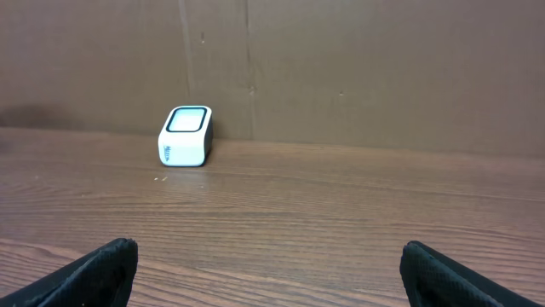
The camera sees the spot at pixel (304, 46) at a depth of 21.4 inches.
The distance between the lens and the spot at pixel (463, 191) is 17.4 inches.
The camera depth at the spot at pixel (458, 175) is 19.1 inches.
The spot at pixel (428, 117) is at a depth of 21.5 inches.
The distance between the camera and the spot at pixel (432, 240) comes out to 13.7 inches.
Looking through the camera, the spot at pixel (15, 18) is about 25.8 inches away.
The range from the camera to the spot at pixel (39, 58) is 27.1 inches.
